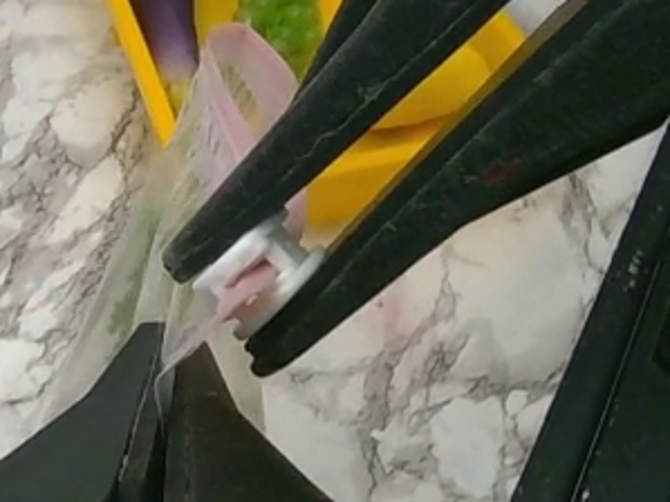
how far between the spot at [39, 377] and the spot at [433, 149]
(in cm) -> That's roughly 39.9 cm.
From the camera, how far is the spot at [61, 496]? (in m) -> The spot at [61, 496] sits about 0.077 m away.
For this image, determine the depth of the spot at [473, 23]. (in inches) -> Estimated at 3.6 in.
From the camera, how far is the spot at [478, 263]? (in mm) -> I'd estimate 546 mm.
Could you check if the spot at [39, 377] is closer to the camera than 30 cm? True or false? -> false
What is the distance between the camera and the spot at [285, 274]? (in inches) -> 4.1 in, roughly.
